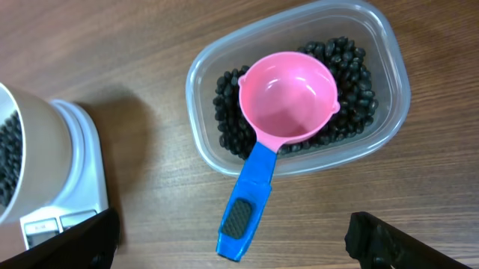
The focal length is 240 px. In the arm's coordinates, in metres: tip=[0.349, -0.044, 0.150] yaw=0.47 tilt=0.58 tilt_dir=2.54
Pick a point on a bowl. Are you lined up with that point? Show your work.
Bowl: at (323, 19)
Where the gripper would land: (270, 192)
Gap right in the picture ≈ 0.039 m
Gap up in the picture ≈ 0.129 m
Picture right, in the arm's axes = (cos(yaw), sin(yaw)) = (cos(0.47), sin(0.47)) = (0.892, 0.453)
Picture up, in the arm's axes = (-sin(yaw), cos(yaw)) = (-0.453, 0.892)
Move = gap right × picture right + gap up × picture up = 0.039 × (0.892, 0.453) + 0.129 × (-0.453, 0.892) = (-0.024, 0.133) m
Goal = tip + move = (0.349, -0.044) + (-0.024, 0.133) = (0.325, 0.089) m
Distance to move = √((-0.024)² + 0.133²) = 0.135 m
Lined up (within 0.02 m)? 0.135 ≥ 0.02, so no
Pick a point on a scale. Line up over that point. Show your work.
Scale: at (80, 201)
Where the gripper would land: (270, 192)
Gap right in the picture ≈ -0.254 m
Gap up in the picture ≈ -0.037 m
Picture right, in the arm's axes = (cos(yaw), sin(yaw)) = (cos(0.47), sin(0.47)) = (0.892, 0.453)
Picture up, in the arm's axes = (-sin(yaw), cos(yaw)) = (-0.453, 0.892)
Move = gap right × picture right + gap up × picture up = -0.254 × (0.892, 0.453) + (-0.037) × (-0.453, 0.892) = (-0.210, -0.148) m
Goal = tip + move = (0.349, -0.044) + (-0.210, -0.148) = (0.139, -0.192) m
Distance to move = √((-0.210)² + (-0.148)²) = 0.257 m
Lined up to begin with (within 0.02 m)? 0.257 ≥ 0.02, so no
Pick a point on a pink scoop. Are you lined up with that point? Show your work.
Pink scoop: at (288, 92)
Where the gripper would land: (270, 192)
Gap right in the picture ≈ 0.009 m
Gap up in the picture ≈ 0.081 m
Picture right, in the arm's axes = (cos(yaw), sin(yaw)) = (cos(0.47), sin(0.47)) = (0.892, 0.453)
Picture up, in the arm's axes = (-sin(yaw), cos(yaw)) = (-0.453, 0.892)
Move = gap right × picture right + gap up × picture up = 0.009 × (0.892, 0.453) + 0.081 × (-0.453, 0.892) = (-0.029, 0.076) m
Goal = tip + move = (0.349, -0.044) + (-0.029, 0.076) = (0.320, 0.032) m
Distance to move = √((-0.029)² + 0.076²) = 0.081 m
Lined up (within 0.02 m)? 0.081 ≥ 0.02, so no
